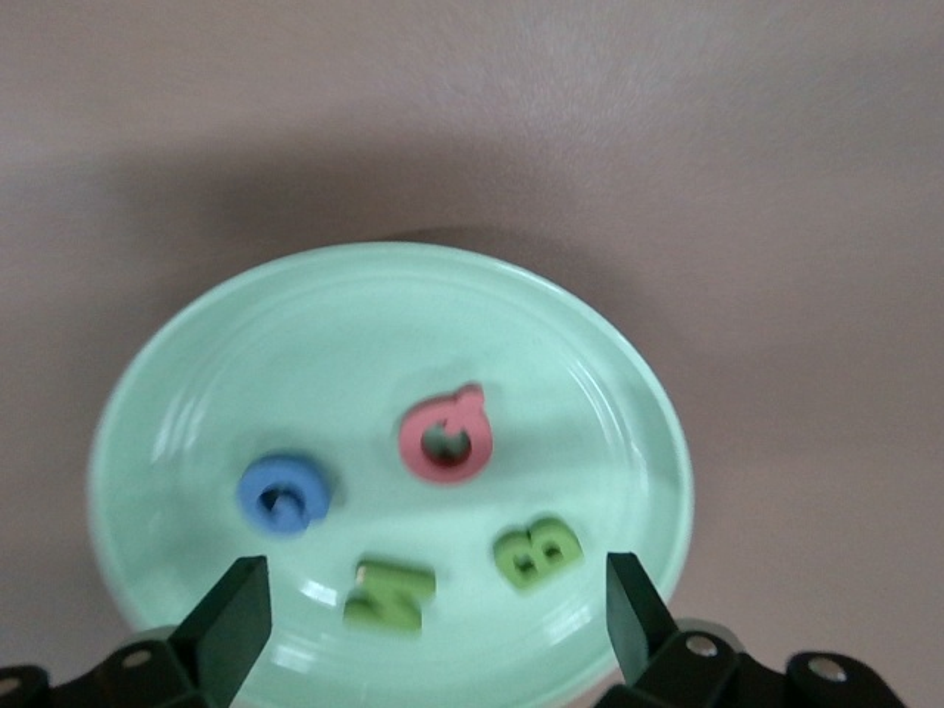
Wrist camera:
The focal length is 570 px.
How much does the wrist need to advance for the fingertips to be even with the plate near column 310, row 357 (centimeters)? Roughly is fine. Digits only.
3
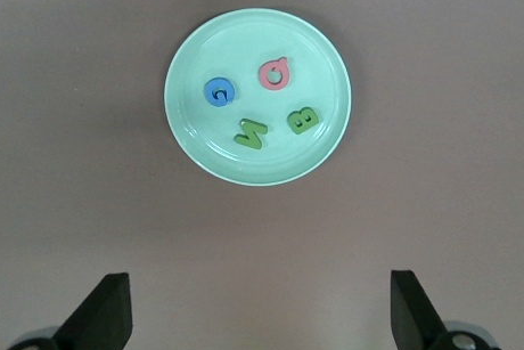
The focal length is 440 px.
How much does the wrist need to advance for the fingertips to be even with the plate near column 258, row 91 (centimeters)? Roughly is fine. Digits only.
33
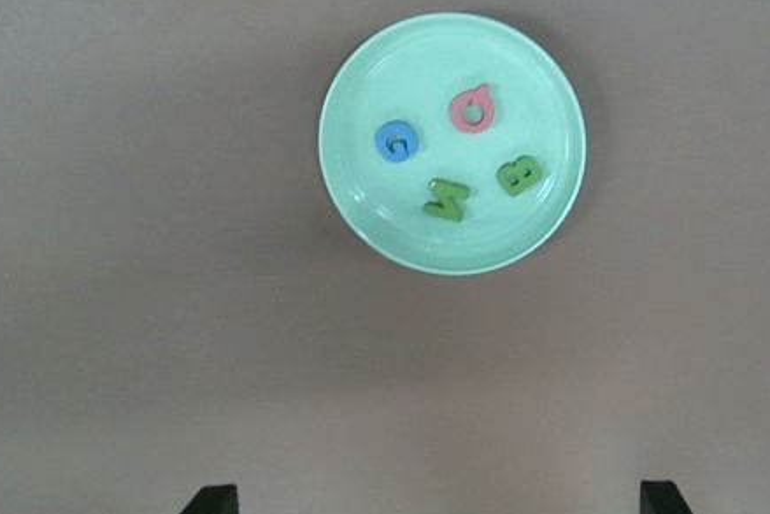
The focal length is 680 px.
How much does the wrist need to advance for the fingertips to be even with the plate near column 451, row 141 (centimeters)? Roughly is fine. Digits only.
37
